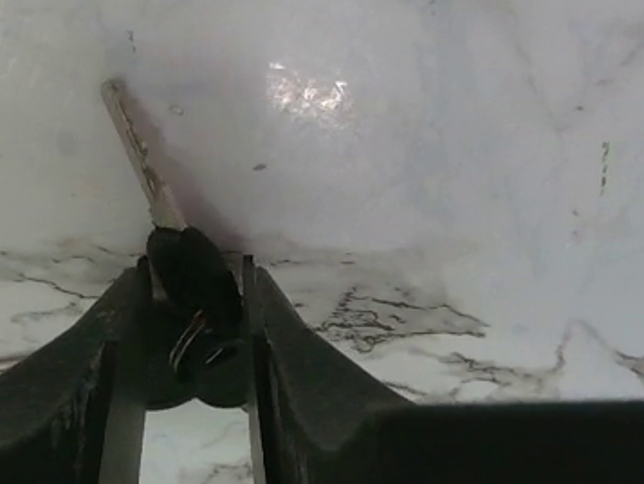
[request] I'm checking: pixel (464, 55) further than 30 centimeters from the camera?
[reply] nope
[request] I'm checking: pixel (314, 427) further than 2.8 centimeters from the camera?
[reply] yep
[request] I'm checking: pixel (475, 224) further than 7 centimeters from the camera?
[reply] yep
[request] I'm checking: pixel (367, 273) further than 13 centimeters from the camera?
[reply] yep
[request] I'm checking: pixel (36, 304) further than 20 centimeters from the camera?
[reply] nope
